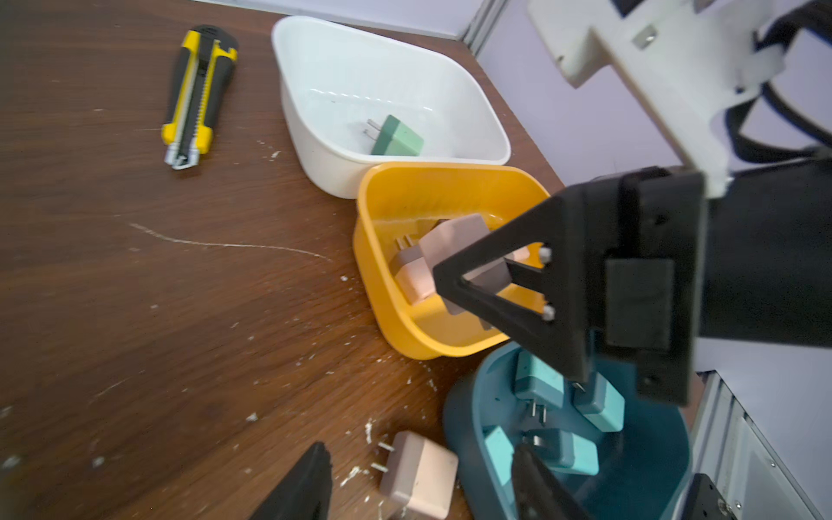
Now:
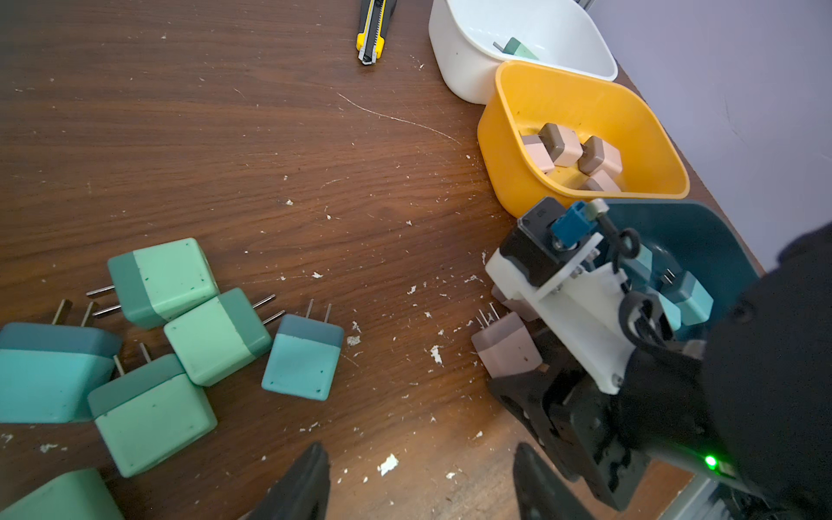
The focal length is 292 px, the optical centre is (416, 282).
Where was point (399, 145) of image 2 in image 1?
[238, 287]
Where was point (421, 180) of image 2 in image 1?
[272, 336]
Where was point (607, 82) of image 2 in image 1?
[499, 166]
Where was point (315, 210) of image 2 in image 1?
[70, 458]
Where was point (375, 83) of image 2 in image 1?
[199, 194]
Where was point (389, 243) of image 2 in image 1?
[216, 468]
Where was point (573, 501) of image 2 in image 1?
on the gripper
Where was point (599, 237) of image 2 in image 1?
moved
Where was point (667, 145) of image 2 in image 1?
hidden
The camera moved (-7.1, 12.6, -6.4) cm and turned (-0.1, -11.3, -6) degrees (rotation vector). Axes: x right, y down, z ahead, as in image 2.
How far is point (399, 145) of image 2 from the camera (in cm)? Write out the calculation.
Match in image 1: (238, 287)
Lens distortion: small, but non-square pixels can throw off triangulation
Depth by eye ≈ 30.8 cm
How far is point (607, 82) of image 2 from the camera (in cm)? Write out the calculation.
Match in image 1: (499, 166)
Lens distortion: small, but non-square pixels can throw off triangulation
Depth by eye ≈ 35.8 cm
